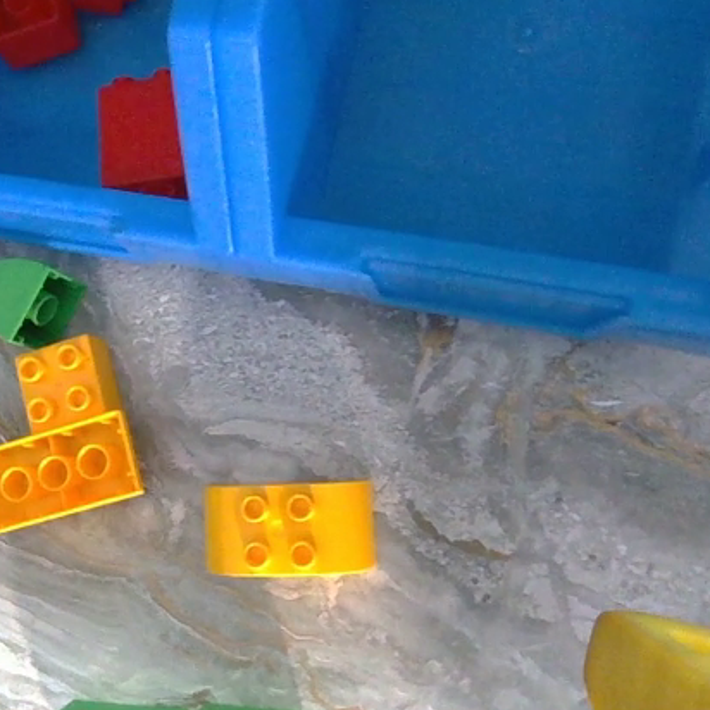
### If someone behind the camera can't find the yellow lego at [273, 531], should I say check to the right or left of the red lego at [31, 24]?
Right.

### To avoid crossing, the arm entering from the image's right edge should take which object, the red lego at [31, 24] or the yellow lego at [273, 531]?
The yellow lego.

